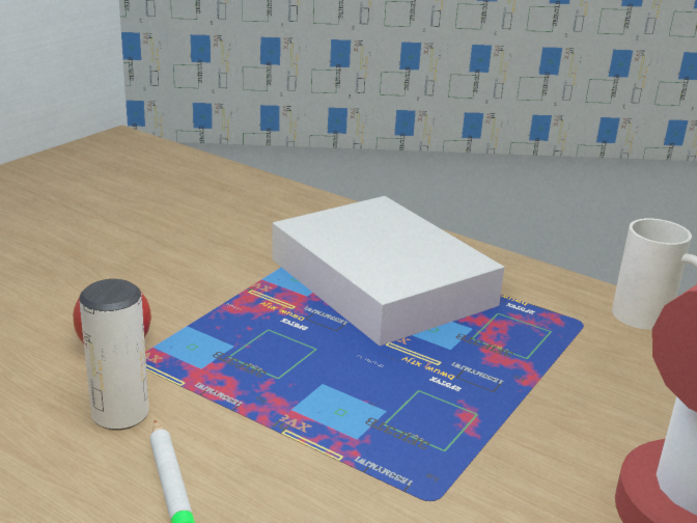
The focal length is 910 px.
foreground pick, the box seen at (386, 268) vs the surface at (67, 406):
The surface at (67, 406).
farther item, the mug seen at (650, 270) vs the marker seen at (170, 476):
The mug.
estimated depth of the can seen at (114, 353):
78.6 cm.
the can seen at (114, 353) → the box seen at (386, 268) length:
34.9 cm.
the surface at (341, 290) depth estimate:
101.3 cm.
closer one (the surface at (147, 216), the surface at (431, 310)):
The surface at (431, 310).
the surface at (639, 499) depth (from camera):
73.3 cm.
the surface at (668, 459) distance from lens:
73.2 cm.
